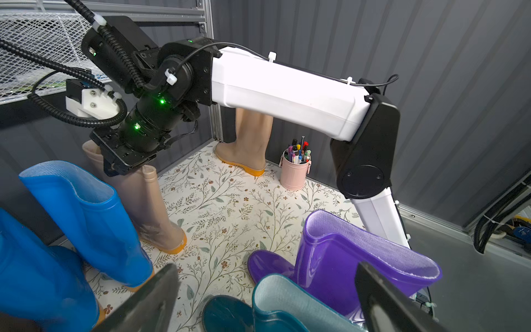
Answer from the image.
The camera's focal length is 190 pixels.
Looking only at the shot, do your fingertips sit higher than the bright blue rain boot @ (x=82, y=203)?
no
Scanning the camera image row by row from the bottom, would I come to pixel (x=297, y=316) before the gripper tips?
yes
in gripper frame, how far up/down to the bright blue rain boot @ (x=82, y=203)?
71mm down
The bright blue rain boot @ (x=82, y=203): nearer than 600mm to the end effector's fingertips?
yes
